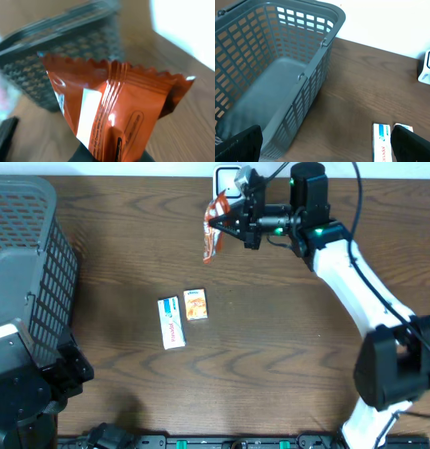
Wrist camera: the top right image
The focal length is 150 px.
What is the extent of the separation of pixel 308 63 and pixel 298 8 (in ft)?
0.692

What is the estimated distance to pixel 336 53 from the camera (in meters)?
0.687

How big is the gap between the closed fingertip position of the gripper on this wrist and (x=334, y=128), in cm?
39.9

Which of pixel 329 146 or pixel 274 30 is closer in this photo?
pixel 329 146

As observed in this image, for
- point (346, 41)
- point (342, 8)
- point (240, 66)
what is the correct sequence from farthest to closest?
point (346, 41) → point (342, 8) → point (240, 66)

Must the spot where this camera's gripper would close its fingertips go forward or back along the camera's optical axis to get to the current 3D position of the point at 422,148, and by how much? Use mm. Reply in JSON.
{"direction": "back", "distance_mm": 31}

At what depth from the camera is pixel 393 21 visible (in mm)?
602

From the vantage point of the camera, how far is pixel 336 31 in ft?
1.076

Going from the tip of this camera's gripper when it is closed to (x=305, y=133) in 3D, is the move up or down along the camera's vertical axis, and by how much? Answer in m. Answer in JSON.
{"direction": "down", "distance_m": 0.132}

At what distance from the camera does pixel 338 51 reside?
2.285 ft

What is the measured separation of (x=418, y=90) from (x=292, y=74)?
19.77 inches

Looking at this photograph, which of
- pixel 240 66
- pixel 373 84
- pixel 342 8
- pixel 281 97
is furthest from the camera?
pixel 342 8

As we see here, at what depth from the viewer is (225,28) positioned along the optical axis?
14.95 inches

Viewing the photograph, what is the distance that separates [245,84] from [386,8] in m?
0.606

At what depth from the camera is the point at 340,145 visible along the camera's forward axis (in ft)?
1.450

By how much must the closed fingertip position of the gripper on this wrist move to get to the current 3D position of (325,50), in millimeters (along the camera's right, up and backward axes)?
(5, 96, -205)

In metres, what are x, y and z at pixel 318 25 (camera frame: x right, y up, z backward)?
(-0.012, 0.169, -0.448)

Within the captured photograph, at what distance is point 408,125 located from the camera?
48.1 cm

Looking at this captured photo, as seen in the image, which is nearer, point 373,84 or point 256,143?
point 256,143

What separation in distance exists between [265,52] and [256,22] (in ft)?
0.369

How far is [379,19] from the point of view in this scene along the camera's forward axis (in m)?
0.619

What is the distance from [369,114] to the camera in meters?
0.503

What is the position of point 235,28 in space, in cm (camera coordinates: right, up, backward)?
(-24.1, 14.5, -40.6)

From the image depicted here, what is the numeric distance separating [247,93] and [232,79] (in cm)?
8.4

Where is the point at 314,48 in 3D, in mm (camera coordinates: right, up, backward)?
(-29, 114, -520)

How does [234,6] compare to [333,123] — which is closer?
[234,6]

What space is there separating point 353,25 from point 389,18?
15.9 cm
